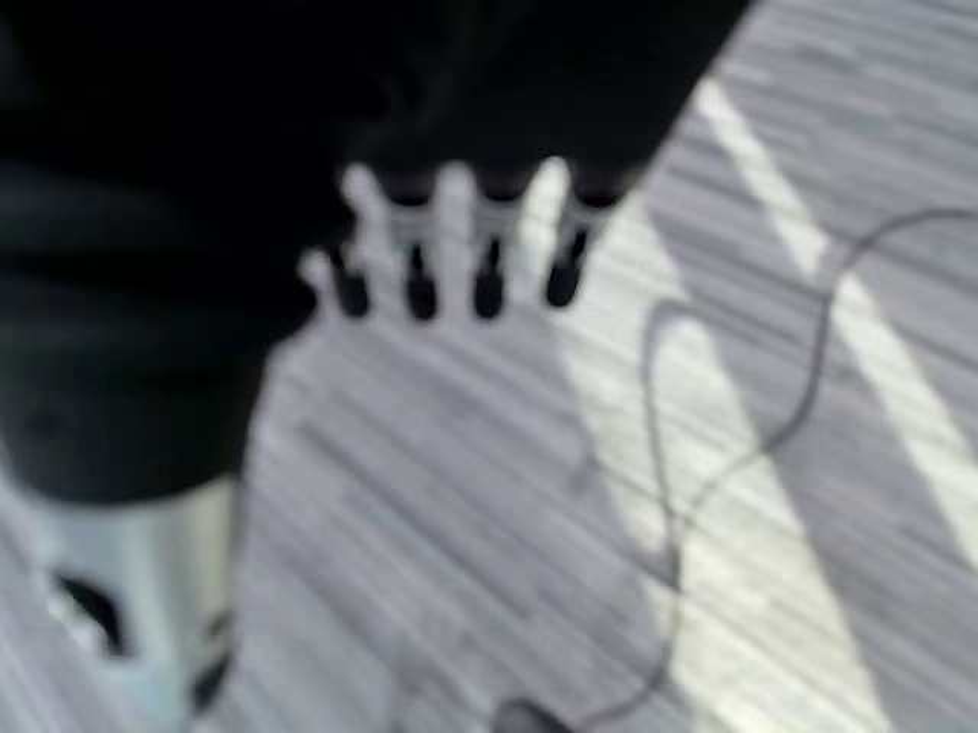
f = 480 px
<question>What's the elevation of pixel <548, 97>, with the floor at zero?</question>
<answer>524 mm</answer>
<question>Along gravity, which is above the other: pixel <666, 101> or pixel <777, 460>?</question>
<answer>Pixel <666, 101></answer>
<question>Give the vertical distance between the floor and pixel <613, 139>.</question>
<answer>515 mm</answer>
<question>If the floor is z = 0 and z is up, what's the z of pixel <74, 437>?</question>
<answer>506 mm</answer>
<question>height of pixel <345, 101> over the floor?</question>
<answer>539 mm</answer>
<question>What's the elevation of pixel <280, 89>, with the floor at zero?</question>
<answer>542 mm</answer>
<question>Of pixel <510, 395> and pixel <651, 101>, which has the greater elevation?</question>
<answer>Pixel <651, 101></answer>
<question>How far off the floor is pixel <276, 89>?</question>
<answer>543 mm</answer>
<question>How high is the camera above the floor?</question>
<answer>577 mm</answer>
